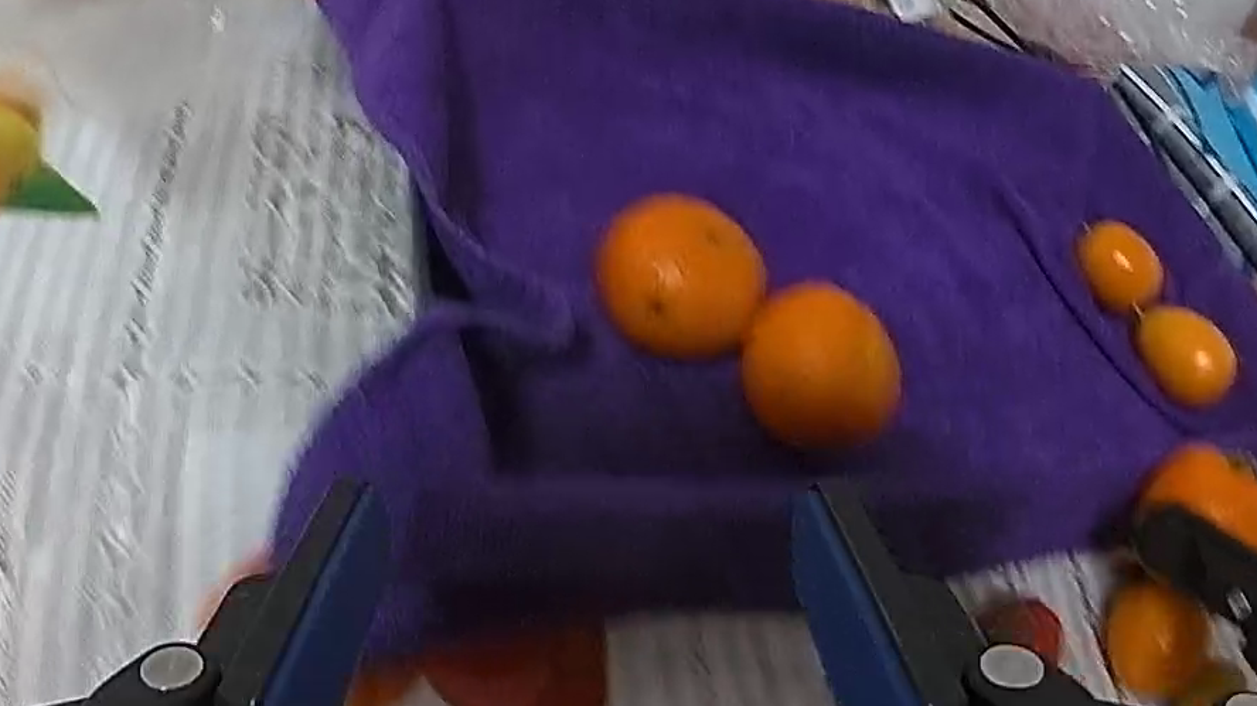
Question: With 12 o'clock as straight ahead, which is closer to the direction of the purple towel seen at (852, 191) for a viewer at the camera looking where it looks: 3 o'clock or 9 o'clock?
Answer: 3 o'clock

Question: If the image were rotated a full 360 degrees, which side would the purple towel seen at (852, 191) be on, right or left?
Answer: Right

